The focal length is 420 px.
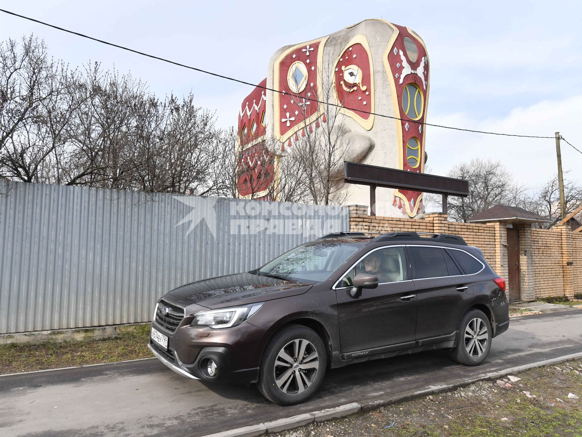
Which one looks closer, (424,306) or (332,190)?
(424,306)

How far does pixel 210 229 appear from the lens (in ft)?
26.9

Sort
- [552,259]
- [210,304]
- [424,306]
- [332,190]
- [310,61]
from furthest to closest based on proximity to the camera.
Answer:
[310,61] → [332,190] → [552,259] → [424,306] → [210,304]

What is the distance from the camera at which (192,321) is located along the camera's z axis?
4.10 m

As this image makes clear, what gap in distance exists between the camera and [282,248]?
9006mm

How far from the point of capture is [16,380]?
5009 millimetres

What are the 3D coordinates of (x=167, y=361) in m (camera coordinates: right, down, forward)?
(-1.24, 1.44, 4.30)

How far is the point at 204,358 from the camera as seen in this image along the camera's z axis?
12.9 ft

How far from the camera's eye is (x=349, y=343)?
14.8 ft

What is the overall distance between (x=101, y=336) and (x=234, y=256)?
8.89 feet

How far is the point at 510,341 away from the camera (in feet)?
24.3

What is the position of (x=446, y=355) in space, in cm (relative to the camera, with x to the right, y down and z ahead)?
(226, 200, 611)

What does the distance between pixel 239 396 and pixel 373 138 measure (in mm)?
22792

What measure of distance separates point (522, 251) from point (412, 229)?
212 inches

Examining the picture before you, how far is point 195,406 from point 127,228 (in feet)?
13.6

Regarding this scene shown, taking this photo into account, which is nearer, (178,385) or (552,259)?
(178,385)

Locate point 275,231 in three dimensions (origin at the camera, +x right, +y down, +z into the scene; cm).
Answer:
(-33, 28, 895)

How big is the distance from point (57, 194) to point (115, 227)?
101cm

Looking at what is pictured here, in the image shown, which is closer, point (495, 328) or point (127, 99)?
point (495, 328)

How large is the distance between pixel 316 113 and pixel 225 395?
17.5m

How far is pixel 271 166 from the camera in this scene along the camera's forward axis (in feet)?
46.5

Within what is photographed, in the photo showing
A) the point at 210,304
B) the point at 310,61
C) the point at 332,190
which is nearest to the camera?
the point at 210,304

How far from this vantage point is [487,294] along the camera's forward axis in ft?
19.1
